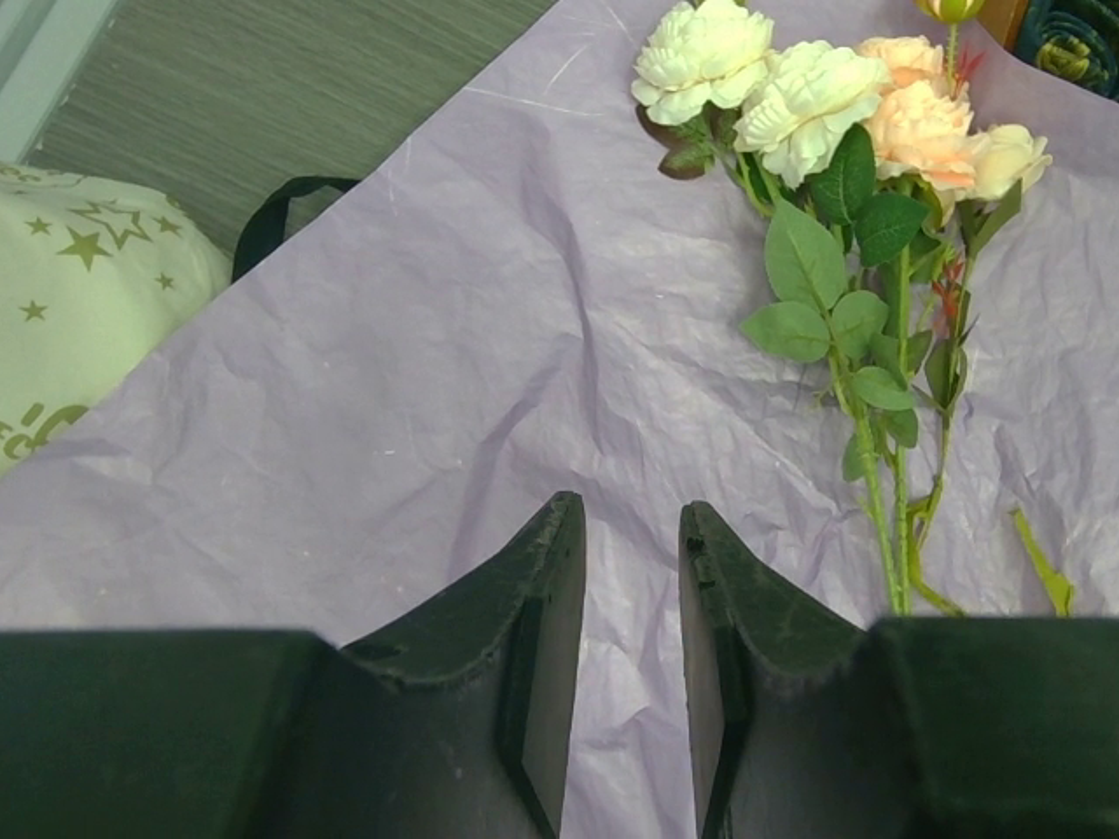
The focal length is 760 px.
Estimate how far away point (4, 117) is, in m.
0.336
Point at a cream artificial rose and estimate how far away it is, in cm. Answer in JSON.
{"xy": [698, 65], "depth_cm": 35.0}
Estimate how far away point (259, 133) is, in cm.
34.6
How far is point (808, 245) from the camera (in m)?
0.345
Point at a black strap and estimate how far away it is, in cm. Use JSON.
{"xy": [261, 236], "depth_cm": 30.6}
